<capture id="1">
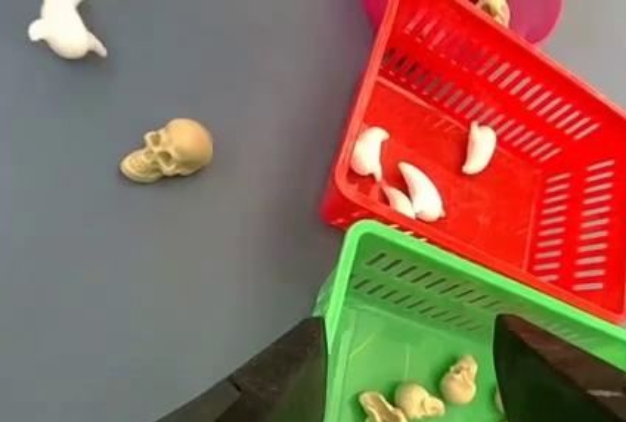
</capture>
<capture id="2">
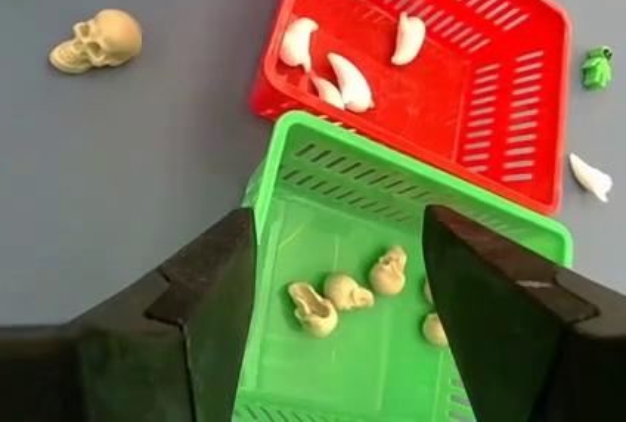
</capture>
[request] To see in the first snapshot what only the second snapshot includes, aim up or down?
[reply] Down
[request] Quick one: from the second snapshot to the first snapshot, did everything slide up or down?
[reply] Down
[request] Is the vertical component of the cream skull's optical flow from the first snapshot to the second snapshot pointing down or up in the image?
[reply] Up
